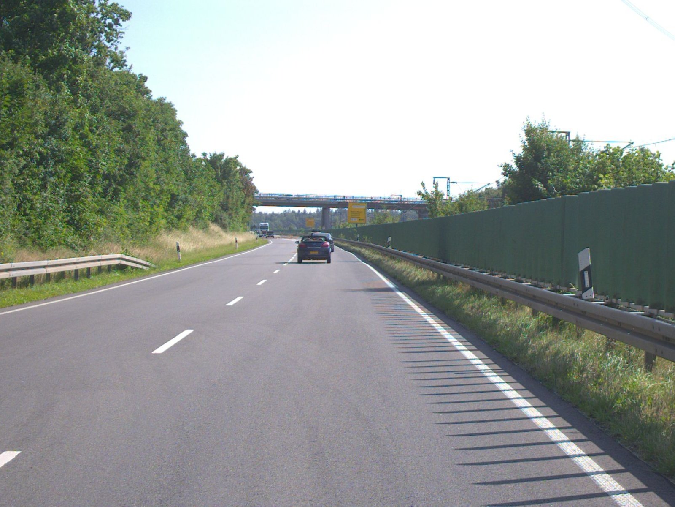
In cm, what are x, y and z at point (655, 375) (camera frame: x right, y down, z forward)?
(299, 114, 1359)

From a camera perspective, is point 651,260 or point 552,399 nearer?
point 552,399

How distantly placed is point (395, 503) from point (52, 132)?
133 ft

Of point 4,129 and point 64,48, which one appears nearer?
point 4,129

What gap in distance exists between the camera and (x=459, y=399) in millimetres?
13007

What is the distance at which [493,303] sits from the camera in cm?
2671

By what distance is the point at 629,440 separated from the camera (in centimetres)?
1068

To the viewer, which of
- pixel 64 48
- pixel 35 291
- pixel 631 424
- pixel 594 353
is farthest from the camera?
pixel 64 48

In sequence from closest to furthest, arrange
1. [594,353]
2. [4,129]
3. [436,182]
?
[594,353], [4,129], [436,182]

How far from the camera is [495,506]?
798 cm

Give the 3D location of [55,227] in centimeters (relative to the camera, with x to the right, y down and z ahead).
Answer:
(-983, -90, 5041)

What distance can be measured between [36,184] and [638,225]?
37.0 meters

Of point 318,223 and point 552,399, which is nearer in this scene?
point 552,399

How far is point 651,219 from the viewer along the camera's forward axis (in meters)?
14.4

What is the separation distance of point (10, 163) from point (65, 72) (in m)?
12.4

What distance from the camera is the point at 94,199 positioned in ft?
193

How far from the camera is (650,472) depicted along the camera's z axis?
9152 millimetres

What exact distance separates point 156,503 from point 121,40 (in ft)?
177

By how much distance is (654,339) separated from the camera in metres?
12.8

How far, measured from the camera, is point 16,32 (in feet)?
177

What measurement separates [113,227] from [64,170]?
8.35 meters

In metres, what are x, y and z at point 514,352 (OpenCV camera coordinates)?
(2.21, 1.23, 18.02)

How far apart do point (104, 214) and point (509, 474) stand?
54.1 metres
